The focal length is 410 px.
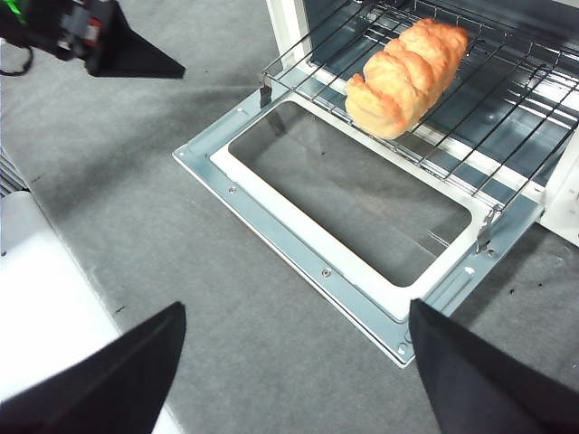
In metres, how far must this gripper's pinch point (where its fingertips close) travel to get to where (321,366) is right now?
0.218

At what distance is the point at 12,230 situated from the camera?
1.495 feet

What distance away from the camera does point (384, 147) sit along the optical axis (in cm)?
40.4

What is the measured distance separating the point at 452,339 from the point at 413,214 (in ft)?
0.970

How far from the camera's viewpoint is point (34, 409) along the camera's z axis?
7.0cm

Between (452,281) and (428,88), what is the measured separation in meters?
0.145

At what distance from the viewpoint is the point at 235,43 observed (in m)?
0.576

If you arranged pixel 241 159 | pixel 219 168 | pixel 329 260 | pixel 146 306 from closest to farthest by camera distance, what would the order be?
1. pixel 329 260
2. pixel 146 306
3. pixel 219 168
4. pixel 241 159

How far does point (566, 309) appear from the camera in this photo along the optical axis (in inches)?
12.26

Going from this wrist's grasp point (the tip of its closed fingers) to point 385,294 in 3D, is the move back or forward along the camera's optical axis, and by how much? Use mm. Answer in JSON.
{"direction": "forward", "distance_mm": 187}

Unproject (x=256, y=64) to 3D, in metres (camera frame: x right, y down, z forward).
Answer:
(-0.054, -0.202, 0.544)

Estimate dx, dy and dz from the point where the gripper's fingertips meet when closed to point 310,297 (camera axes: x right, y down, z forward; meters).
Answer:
(0.011, 0.041, 0.231)

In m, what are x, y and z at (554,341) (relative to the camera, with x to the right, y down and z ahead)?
(0.189, 0.093, 0.301)

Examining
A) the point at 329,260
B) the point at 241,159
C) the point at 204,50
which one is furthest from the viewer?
the point at 204,50

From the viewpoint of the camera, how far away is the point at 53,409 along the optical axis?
0.070 m

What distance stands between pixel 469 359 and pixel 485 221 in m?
0.239

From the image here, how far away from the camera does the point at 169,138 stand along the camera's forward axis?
0.495 metres

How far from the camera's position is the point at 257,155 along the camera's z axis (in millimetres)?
456

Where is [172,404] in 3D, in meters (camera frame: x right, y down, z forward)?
(-0.099, 0.150, 0.325)

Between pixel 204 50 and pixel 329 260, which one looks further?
pixel 204 50

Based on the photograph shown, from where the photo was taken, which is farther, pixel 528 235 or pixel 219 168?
pixel 219 168

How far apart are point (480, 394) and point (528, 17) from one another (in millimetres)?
380

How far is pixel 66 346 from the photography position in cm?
36.8

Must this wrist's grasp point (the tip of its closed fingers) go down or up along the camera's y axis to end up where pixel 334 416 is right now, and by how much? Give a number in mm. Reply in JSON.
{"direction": "down", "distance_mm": 118}

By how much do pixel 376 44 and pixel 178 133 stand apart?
0.257 m

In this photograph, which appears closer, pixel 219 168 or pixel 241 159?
pixel 219 168

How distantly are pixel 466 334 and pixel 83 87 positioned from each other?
62.9 cm
